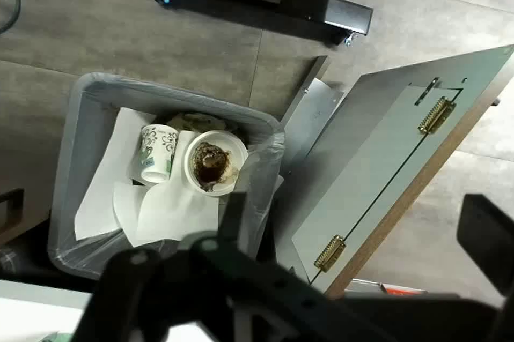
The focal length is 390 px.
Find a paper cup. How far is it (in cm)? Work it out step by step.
Pixel: (159, 135)
Endpoints: (157, 182), (160, 124)
Size in pixels = √((160 - 157)² + (182 - 124)²) = 58 px
Real size ≈ 13.3 cm
Distance from the camera = focal length × real size / size in pixels = 390 × 13.3 / 58 = 89.4 cm
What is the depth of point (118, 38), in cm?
121.3
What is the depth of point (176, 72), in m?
1.237
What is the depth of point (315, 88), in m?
1.129
